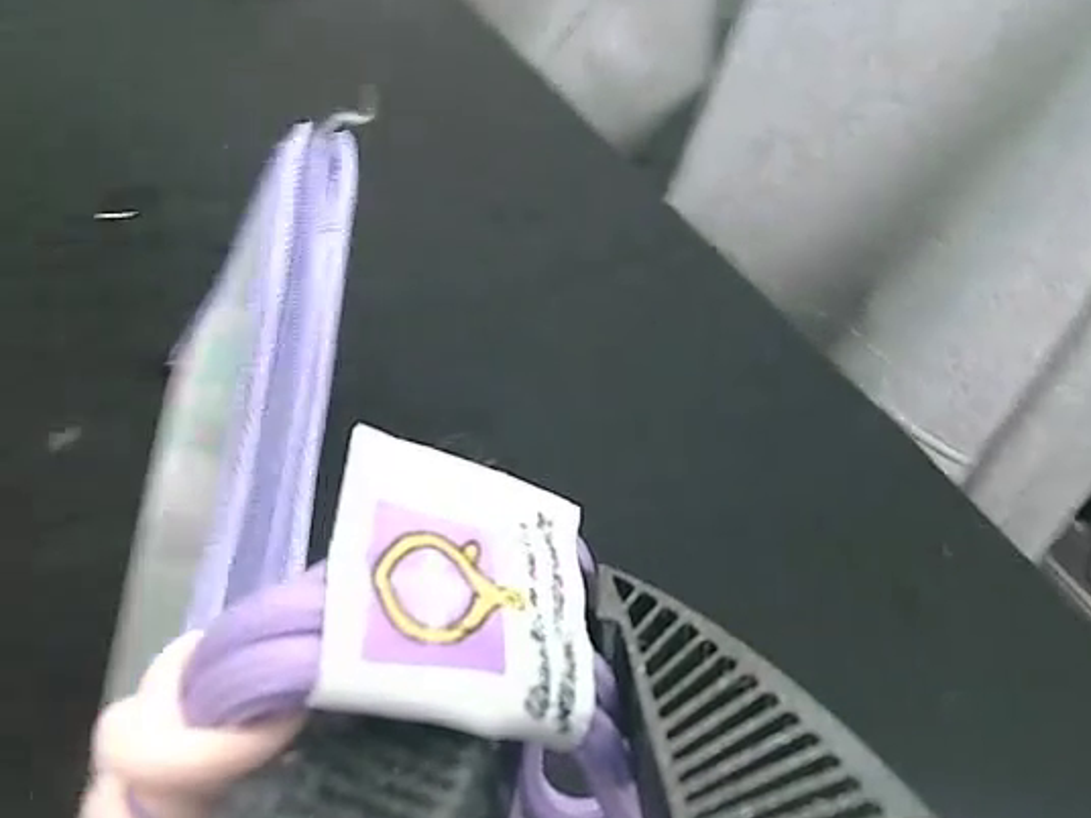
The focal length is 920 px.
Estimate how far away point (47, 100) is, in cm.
38.2
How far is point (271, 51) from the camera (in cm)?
45.4
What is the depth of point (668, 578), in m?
0.360
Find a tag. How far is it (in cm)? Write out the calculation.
Position in the image: (454, 578)
Opposite edges: (328, 564), (585, 609)
Span in the image = √((585 - 328)² + (609 - 564)²) = 261 px
Real span ≈ 2.9 cm
Distance = focal length · real span / span in the image = 920 · 2.9 / 261 = 10.2 cm
